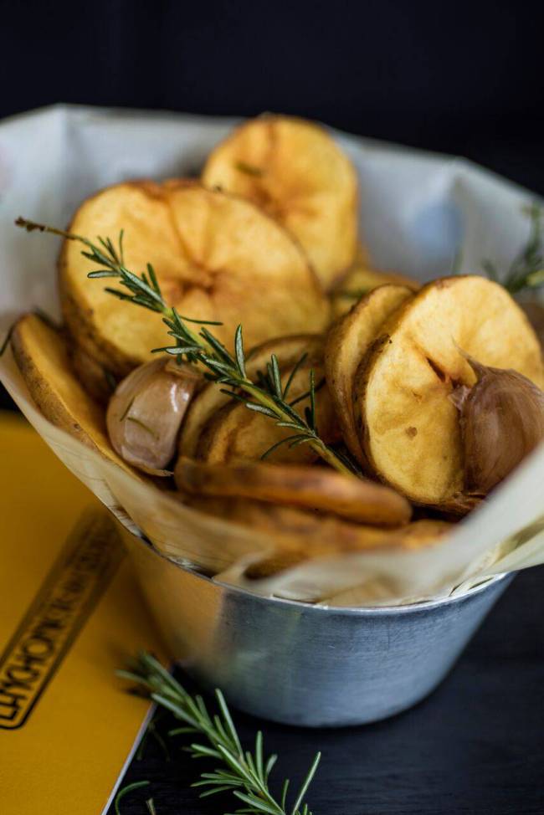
Q: What's the length of the vector from the metal bucket @ x=307, y=645 to the roasted garlic clove @ x=151, y=413? (in millimeters) Digits only.
A: 63
Q: Check whether the roasted garlic clove @ x=151, y=413 measures more than 40 millimetres from side to side.
A: No
